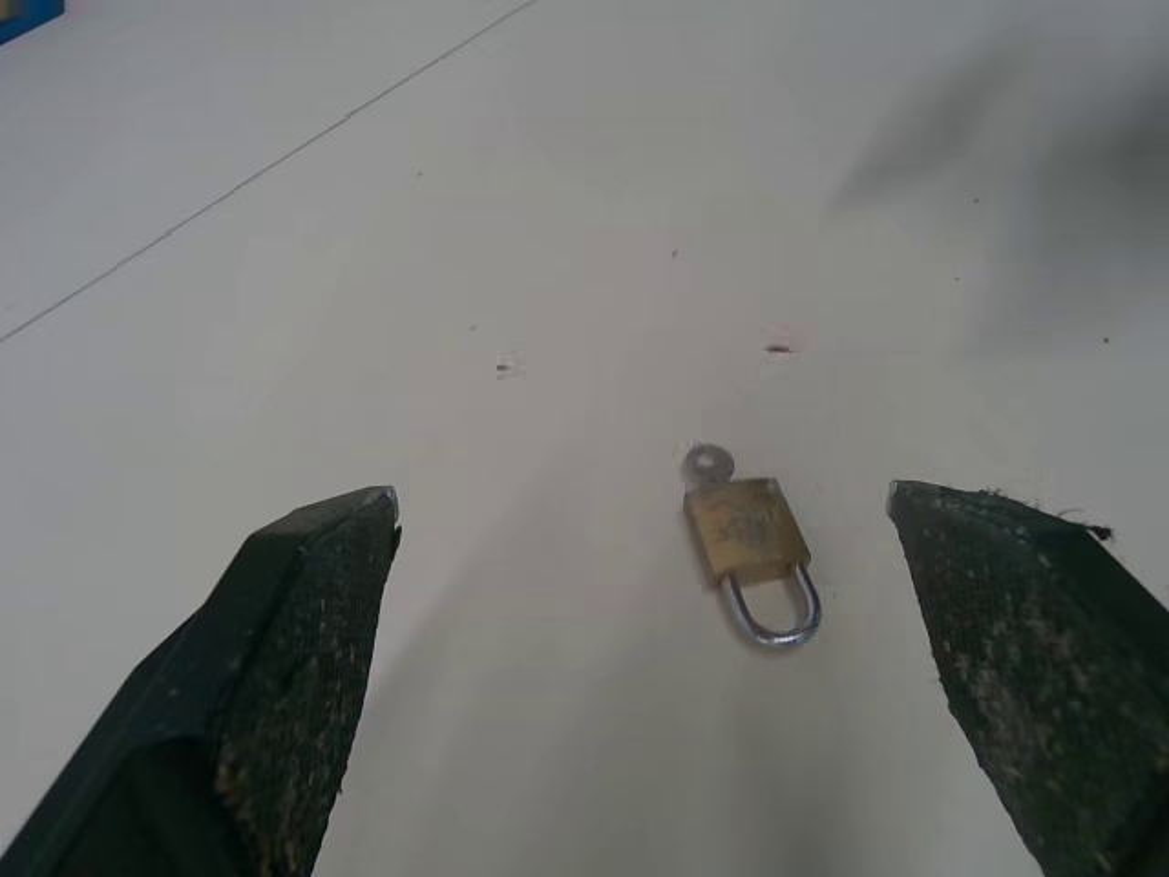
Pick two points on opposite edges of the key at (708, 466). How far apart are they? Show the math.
Actual size ≈ 1.4 cm
Edge pixels: (680, 466), (733, 466)
Apparent size = 733 − 680 = 53 px
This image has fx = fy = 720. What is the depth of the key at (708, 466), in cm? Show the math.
Depth = focal length × actual size ÷ apparent size = 720 × 1.4 ÷ 53 = 19.0 cm
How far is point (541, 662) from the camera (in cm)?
15.5
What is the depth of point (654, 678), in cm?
15.3
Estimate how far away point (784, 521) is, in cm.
17.0
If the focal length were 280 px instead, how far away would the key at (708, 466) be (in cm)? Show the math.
Depth = focal length × actual size ÷ apparent size = 280 × 1.4 ÷ 53 = 7.4 cm
